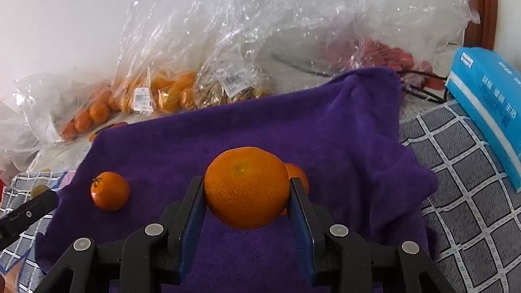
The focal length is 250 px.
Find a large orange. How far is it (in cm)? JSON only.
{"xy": [247, 186], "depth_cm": 9.9}
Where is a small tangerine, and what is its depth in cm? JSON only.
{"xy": [110, 190], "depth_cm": 21.1}
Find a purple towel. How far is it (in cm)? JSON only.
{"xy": [282, 121], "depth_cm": 25.9}
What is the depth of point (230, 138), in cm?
26.7
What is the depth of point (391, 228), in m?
0.13
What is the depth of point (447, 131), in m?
0.18
